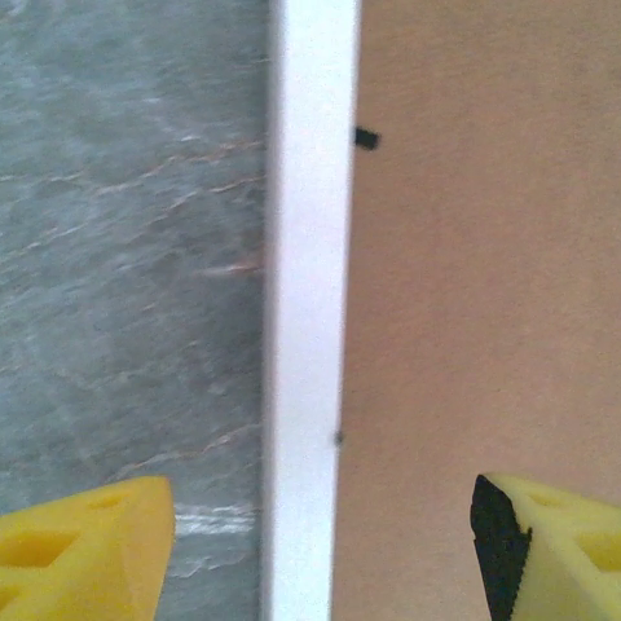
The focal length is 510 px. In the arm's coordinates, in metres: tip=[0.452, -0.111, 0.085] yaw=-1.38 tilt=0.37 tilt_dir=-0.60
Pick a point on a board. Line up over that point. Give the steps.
Board: pixel (528, 259)
Spot straight below the gripper: (277, 409)
Offset right in the image ≈ 0.079 m
Offset up in the image ≈ 0.037 m
Image right, in the arm's axes = (cos(yaw), sin(yaw)) = (cos(-1.38), sin(-1.38)) = (0.190, -0.982)
Image up, in the arm's axes = (-sin(yaw), cos(yaw)) = (0.982, 0.190)
Move = offset right · image right + offset up · image up = 0.079 · (0.190, -0.982) + 0.037 · (0.982, 0.190) = (0.051, -0.071) m
Goal = tip + move = (0.452, -0.111) + (0.051, -0.071) = (0.503, -0.182) m
Distance to move = √(0.051² + (-0.071)²) = 0.087 m
Lined up before moving (within 0.02 m)? 0.087 ≥ 0.02, so no
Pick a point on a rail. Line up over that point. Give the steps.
Rail: pixel (311, 324)
Spot straight below the gripper: (277, 409)
Offset right in the image ≈ 0.010 m
Offset up in the image ≈ 0.024 m
Image right, in the arm's axes = (cos(yaw), sin(yaw)) = (cos(-1.38), sin(-1.38)) = (0.190, -0.982)
Image up, in the arm's axes = (-sin(yaw), cos(yaw)) = (0.982, 0.190)
Move = offset right · image right + offset up · image up = 0.010 · (0.190, -0.982) + 0.024 · (0.982, 0.190) = (0.025, -0.005) m
Goal = tip + move = (0.452, -0.111) + (0.025, -0.005) = (0.477, -0.116) m
Distance to move = √(0.025² + (-0.005)²) = 0.025 m
Lined up before moving (within 0.02 m)? 0.025 ≥ 0.02, so no
